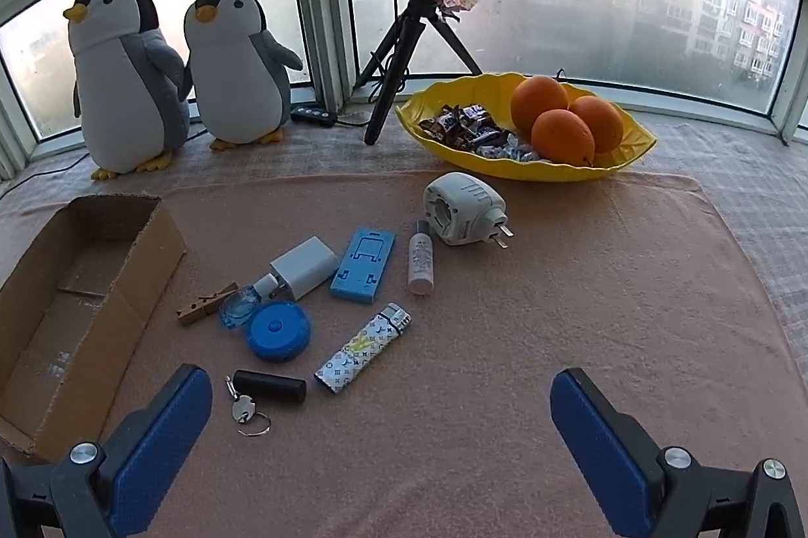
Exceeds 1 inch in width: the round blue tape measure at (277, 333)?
yes
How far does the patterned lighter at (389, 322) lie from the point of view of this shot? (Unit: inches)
11.5 inches
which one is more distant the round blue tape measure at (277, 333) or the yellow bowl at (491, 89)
the yellow bowl
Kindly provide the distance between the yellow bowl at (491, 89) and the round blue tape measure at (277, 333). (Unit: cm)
40.3 centimeters
